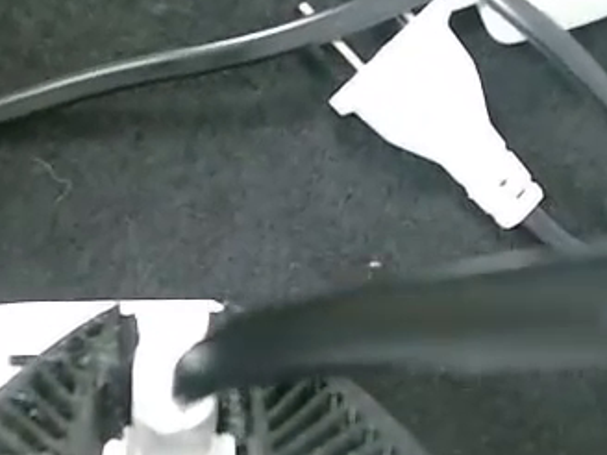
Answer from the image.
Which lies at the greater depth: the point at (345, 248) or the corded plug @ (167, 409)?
The point at (345, 248) sits farther back.
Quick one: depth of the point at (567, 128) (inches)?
Maybe 6.0 in.
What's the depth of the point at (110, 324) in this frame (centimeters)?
Looks like 12.0 cm.
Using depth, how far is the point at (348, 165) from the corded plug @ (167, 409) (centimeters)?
About 5.5 cm apart.
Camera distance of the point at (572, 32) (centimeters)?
Looks like 15.5 cm.
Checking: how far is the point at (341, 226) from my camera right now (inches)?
The depth is 5.8 in.
